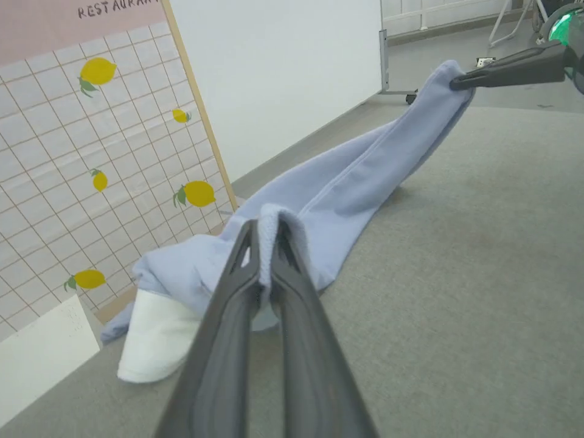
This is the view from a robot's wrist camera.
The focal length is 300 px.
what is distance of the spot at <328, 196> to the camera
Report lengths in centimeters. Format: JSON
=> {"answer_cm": 30.4}
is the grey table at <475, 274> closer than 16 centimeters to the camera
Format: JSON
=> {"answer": false}
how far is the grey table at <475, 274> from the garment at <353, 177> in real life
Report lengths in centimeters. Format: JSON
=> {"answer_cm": 13.2}
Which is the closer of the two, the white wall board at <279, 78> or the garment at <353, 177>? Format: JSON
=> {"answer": "garment"}
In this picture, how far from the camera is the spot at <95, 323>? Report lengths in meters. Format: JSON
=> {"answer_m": 0.603}
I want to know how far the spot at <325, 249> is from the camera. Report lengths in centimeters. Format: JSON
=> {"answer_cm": 27.7}
